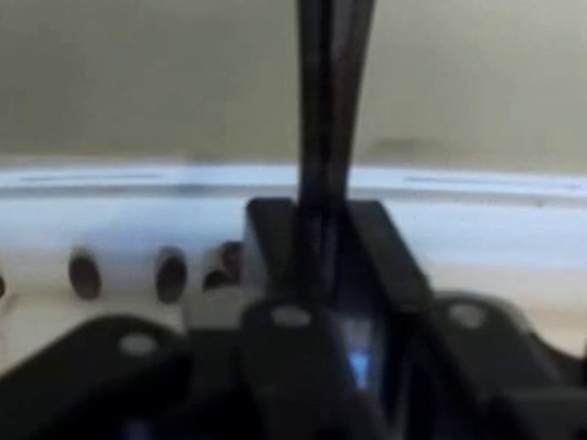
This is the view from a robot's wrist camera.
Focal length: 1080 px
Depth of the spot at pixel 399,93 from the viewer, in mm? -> 288 millimetres
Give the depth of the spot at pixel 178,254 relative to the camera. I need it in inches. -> 11.1 inches
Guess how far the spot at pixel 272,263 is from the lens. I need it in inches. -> 5.9 inches
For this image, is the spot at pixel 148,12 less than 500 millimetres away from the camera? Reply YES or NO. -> YES
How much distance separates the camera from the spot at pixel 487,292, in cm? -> 27.8 centimetres
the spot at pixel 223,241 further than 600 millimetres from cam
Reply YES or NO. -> NO
